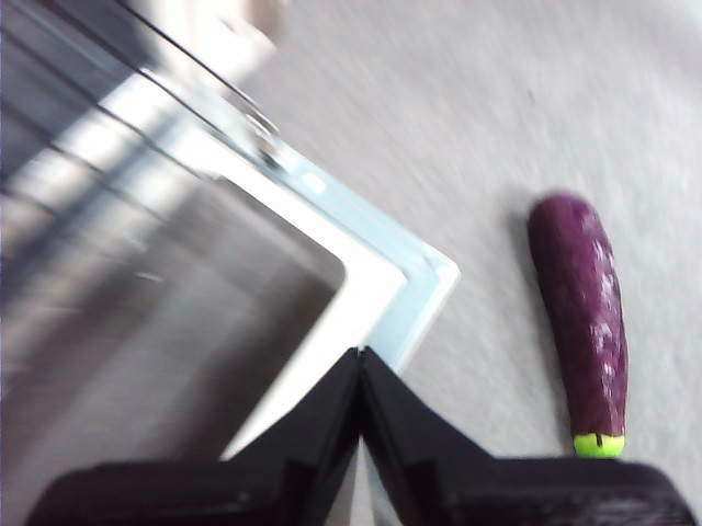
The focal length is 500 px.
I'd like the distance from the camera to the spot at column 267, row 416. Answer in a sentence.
In camera coordinates, the spot at column 267, row 416 has a depth of 208 millimetres.

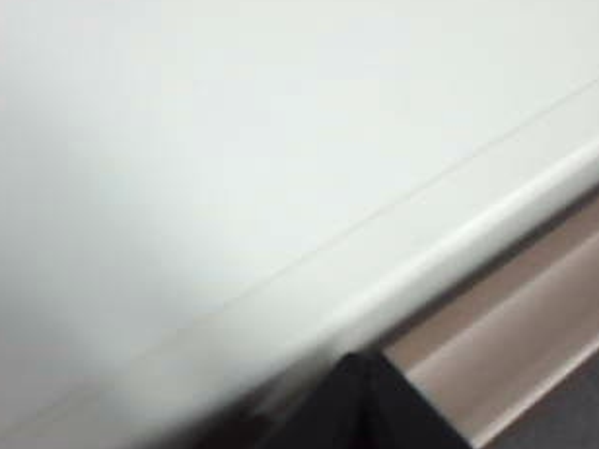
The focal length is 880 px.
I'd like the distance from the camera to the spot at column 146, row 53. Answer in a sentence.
In camera coordinates, the spot at column 146, row 53 has a depth of 166 millimetres.

